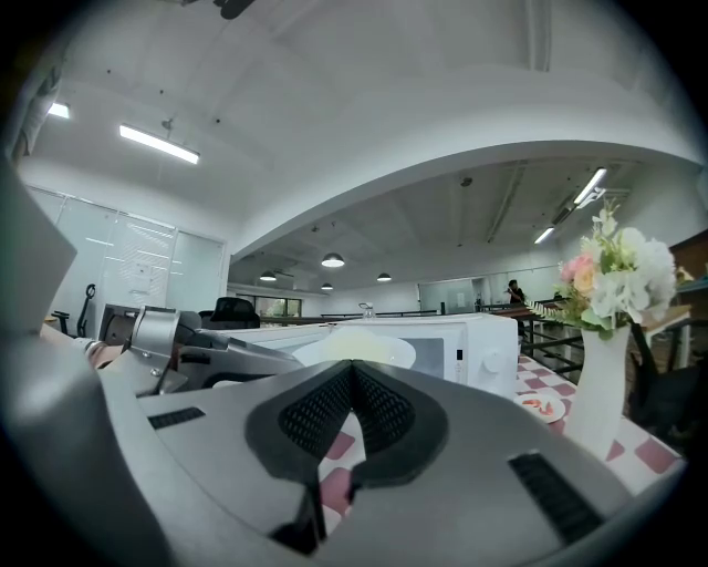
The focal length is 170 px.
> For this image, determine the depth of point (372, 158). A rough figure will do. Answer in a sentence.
In camera coordinates, point (372, 158) has a depth of 1.39 m.
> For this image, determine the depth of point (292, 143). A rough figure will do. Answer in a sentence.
In camera coordinates, point (292, 143) has a depth of 2.06 m.
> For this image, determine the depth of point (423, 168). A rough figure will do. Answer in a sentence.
In camera coordinates, point (423, 168) has a depth of 1.15 m.
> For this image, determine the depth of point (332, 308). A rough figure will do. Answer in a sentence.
In camera coordinates, point (332, 308) has a depth of 6.07 m.
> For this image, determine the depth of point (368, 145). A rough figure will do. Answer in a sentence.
In camera coordinates, point (368, 145) has a depth of 1.45 m.
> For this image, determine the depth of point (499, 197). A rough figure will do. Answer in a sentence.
In camera coordinates, point (499, 197) has a depth of 2.82 m.
